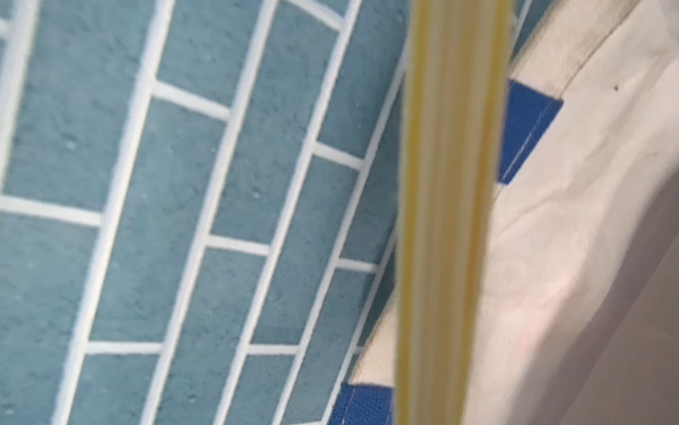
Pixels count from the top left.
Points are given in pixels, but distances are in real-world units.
(1) how far the spot at pixel <2, 268> from the spot at pixel <60, 414>
Solution: About 3.0 inches
(2) Camera distance of the spot at pixel <97, 25>?
Solution: About 7.2 inches
(3) which is nearer, the spot at pixel <618, 283> or the spot at pixel <26, 102>
Solution: The spot at pixel <26, 102>
(4) How far away does the spot at pixel <96, 381> sit from the point where this was shot?
Solution: About 9.0 inches
(5) quick q: the spot at pixel <68, 281> under 3.7 inches from the cam?
Solution: No
